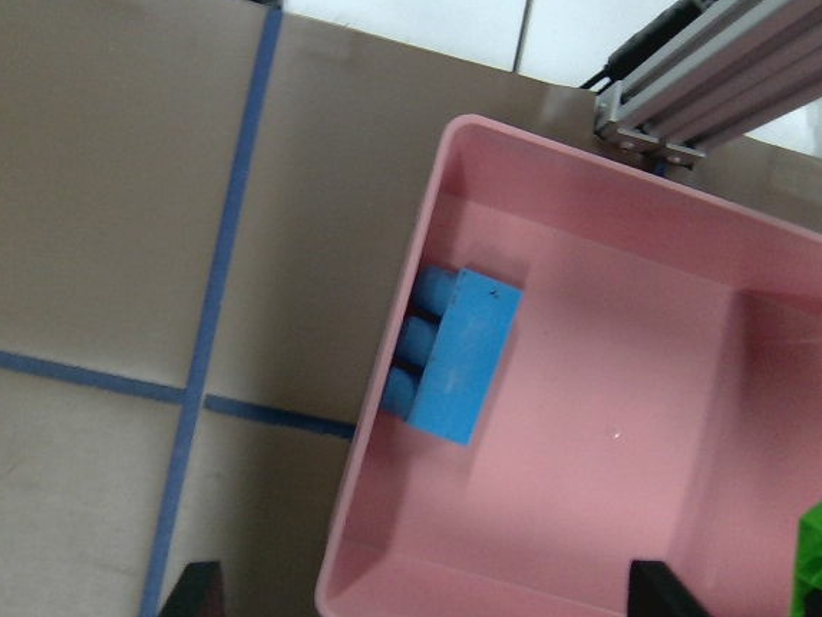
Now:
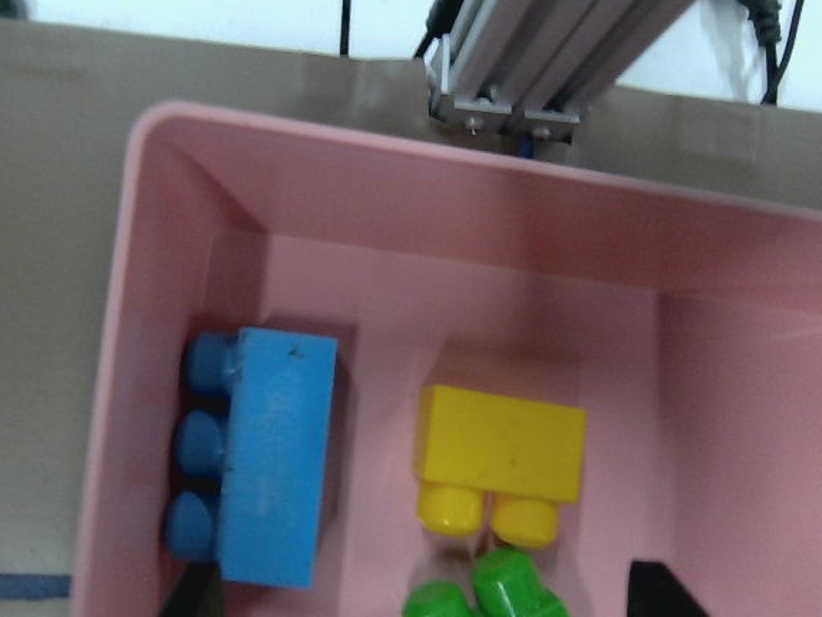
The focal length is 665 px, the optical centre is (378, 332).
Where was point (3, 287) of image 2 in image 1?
[133, 163]
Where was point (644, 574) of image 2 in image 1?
on the gripper
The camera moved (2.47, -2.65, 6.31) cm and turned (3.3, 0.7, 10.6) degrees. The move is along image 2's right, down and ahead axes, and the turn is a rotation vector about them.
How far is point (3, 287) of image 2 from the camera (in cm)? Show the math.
In image 1: (133, 163)
Lens distortion: small
Without the rotation = (133, 163) rotated by (-3.3, -0.7, -10.6) degrees = (103, 250)
Parallax in x = 103 − 3 = 100 px
Pixels from centre = 103 − 378 = -275 px
Depth = (focal length × move right − pixels from centre × move ahead) ÷ parallax = (665 × 2.47 − (-275) × 6.31) ÷ 100 = (1642.55 − (-1735.25)) ÷ 100 = 3377.8 ÷ 100 = 33.8 cm
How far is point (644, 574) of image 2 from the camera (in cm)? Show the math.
In image 1: it moves with the camera, so can't triangulate
Depth ≈ 13.6 cm
